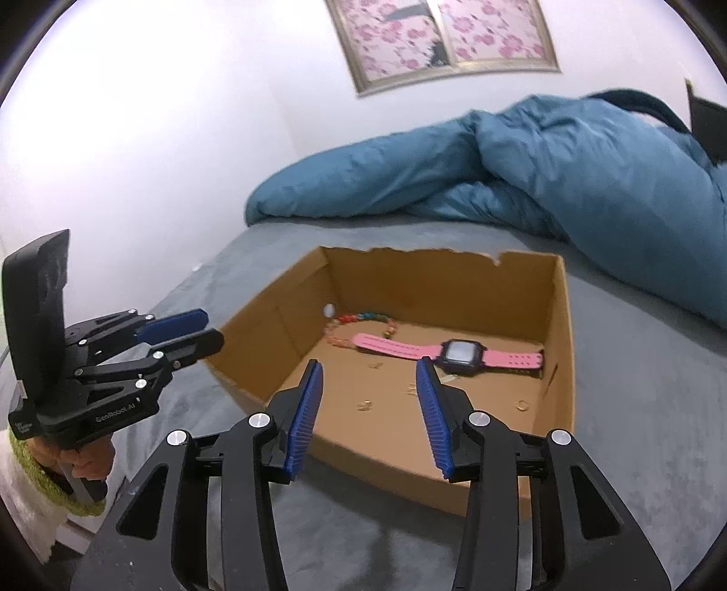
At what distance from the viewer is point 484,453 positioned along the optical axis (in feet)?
0.200

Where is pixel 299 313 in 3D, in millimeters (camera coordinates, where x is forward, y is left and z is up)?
(346, 91, -17)

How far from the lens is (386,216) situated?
28.29 inches

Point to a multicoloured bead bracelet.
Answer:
[359, 318]

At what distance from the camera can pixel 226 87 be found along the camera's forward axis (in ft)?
4.215

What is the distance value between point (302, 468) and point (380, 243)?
1.571ft

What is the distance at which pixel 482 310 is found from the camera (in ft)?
0.979

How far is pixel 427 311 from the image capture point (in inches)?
13.41

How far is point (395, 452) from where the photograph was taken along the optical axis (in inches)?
8.87

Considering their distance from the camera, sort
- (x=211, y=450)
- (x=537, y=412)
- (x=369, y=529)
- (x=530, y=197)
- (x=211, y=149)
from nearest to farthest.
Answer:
1. (x=211, y=450)
2. (x=369, y=529)
3. (x=537, y=412)
4. (x=530, y=197)
5. (x=211, y=149)

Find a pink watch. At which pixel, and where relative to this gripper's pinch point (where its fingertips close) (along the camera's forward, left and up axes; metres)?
(459, 353), offset (0.153, -0.093, -0.020)

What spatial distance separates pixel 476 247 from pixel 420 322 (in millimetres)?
232

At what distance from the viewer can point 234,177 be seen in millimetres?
1495

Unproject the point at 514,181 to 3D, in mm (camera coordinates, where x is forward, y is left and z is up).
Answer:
(407, -248, 205)

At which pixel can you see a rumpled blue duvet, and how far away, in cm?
(545, 173), 31.5 cm

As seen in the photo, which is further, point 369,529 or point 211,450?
point 369,529

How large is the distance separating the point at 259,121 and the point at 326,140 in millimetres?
524

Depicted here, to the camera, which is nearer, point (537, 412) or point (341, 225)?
point (537, 412)

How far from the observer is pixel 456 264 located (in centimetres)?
28.5

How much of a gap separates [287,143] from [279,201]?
1.395 meters

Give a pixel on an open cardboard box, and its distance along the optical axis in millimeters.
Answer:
(564, 318), 175 millimeters
